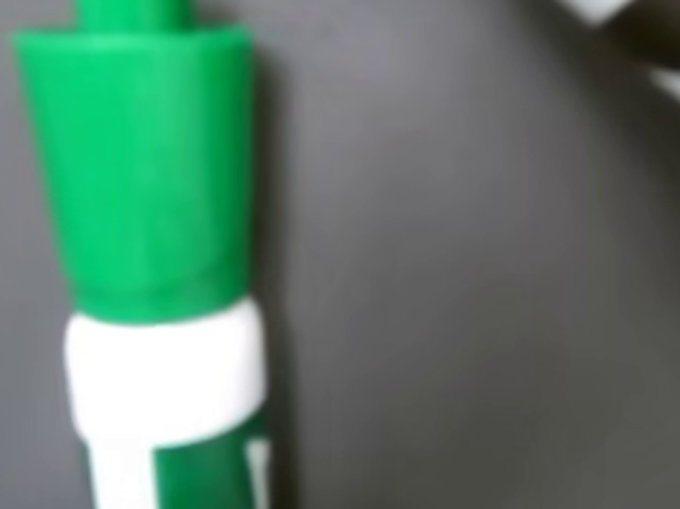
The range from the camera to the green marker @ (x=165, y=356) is 6.8 cm.
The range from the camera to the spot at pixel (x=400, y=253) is 8.1 cm.
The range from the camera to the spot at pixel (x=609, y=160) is 7.1 cm.
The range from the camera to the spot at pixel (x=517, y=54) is 6.9 cm.
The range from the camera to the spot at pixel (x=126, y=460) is 7.1 cm.
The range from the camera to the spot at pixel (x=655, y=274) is 7.4 cm.
